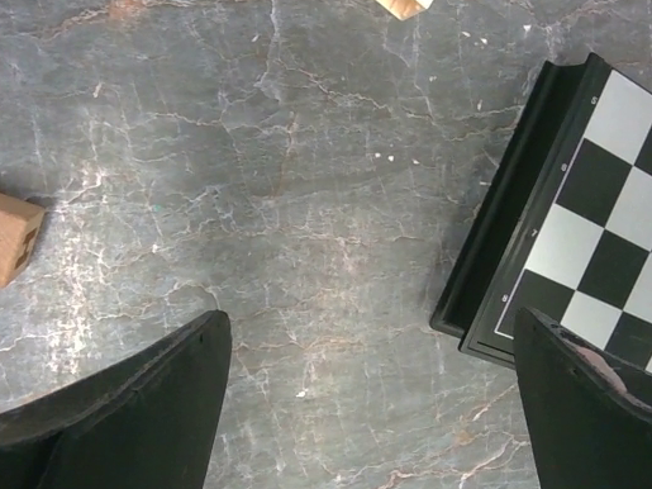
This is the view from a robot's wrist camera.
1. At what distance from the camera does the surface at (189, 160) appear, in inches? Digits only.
10.1
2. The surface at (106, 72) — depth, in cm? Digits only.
24.3
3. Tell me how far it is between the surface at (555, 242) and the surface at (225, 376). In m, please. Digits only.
0.190
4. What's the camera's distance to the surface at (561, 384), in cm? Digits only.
10.6
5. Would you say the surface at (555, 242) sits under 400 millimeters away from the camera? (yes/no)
yes
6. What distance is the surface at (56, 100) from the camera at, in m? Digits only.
0.241
